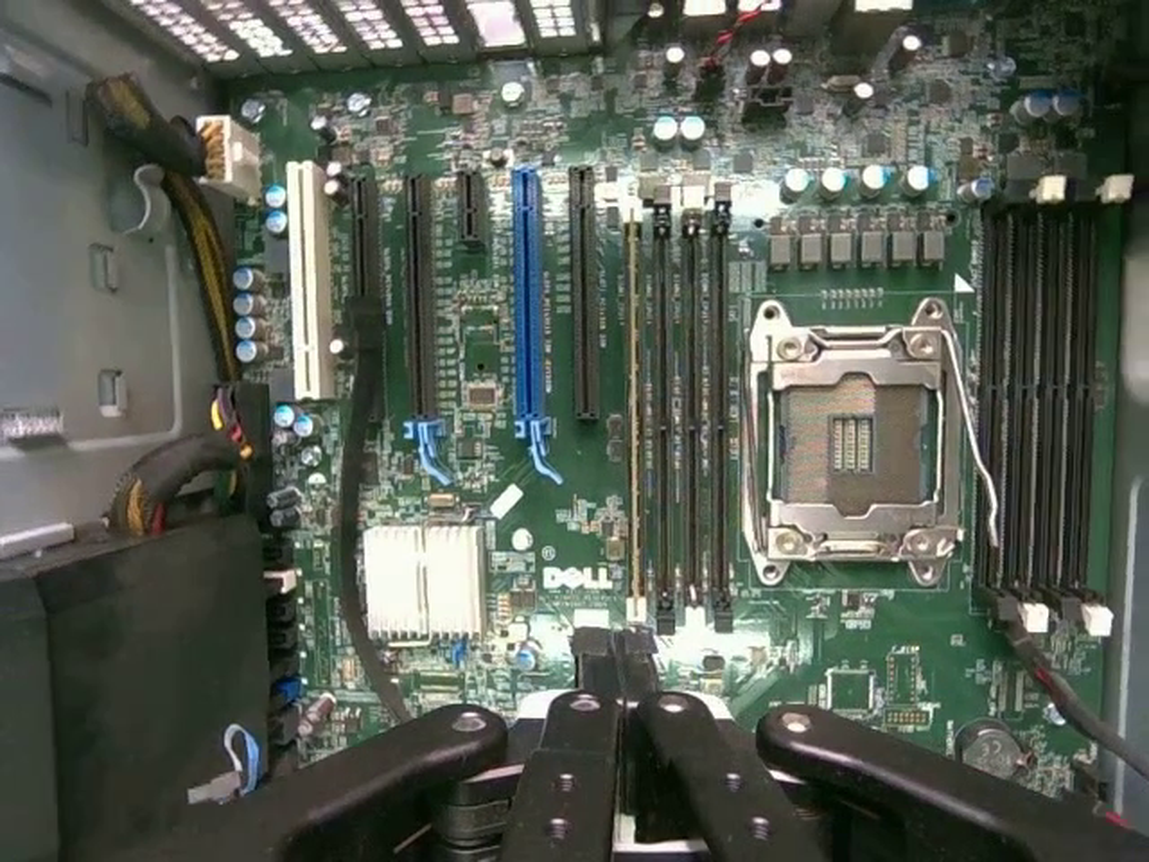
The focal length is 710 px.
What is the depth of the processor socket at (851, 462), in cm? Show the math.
True size ≈ 8.3 cm
Edge pixels: (851, 327), (851, 559)
Apparent size = 559 - 327 = 232 px
Depth = focal length · true size / apparent size = 710 · 8.3 / 232 = 25.4 cm
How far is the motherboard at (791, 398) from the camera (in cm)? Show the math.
True size ≈ 30.7 cm
Edge pixels: (274, 403), (1113, 396)
Apparent size = √((1113 - 274)² + (403 - 396)²) = 839 px
Depth = focal length · true size / apparent size = 710 · 30.7 / 839 = 26.0 cm
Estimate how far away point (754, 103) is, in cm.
23.9
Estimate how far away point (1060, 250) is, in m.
0.242
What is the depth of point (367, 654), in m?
0.277
